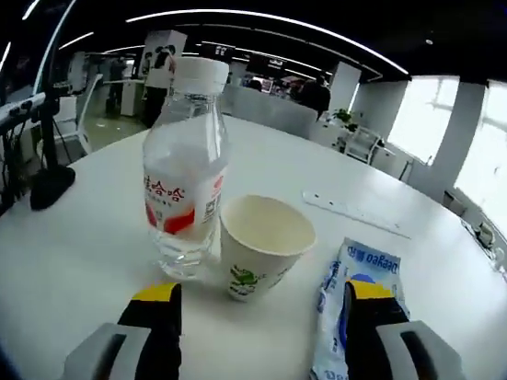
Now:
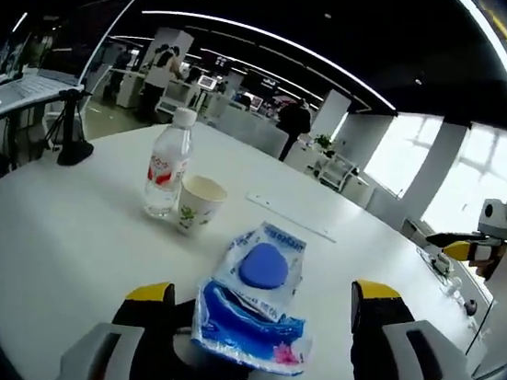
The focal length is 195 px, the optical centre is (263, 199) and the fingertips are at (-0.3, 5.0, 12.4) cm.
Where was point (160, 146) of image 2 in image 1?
[158, 153]
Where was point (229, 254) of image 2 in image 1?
[323, 318]
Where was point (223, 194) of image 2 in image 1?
[309, 232]
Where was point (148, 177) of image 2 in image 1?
[149, 219]
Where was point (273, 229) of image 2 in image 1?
[360, 248]
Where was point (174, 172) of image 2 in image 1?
[200, 206]
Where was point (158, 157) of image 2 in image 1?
[157, 180]
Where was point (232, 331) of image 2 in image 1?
out of view
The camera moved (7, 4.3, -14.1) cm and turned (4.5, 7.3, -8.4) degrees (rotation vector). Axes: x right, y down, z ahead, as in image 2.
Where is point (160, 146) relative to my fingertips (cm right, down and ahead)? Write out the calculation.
Match in image 1: (158, 153)
Lens distortion: too large to triangulate
Depth: about 23.0 cm
Right of the camera: about -13.9 cm
Down from the camera: about -7.1 cm
From the fingertips = (right, down, depth) - fingertips = (-13.9, -7.1, 23.0) - (-0.3, 5.0, 12.4) = (-13.6, -12.1, 10.6) cm
If I closed now, would that point be between the fingertips? no
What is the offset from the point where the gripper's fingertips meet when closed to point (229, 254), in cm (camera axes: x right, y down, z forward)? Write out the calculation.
Match in image 1: (323, 318)
Lens distortion: too large to triangulate
Depth: about 28.5 cm
Right of the camera: about -5.2 cm
Down from the camera: about 8.4 cm
From the fingertips = (right, down, depth) - fingertips = (-5.2, 8.4, 28.5) - (-0.3, 5.0, 12.4) = (-4.9, 3.4, 16.1) cm
If I closed now, would that point be between the fingertips? no
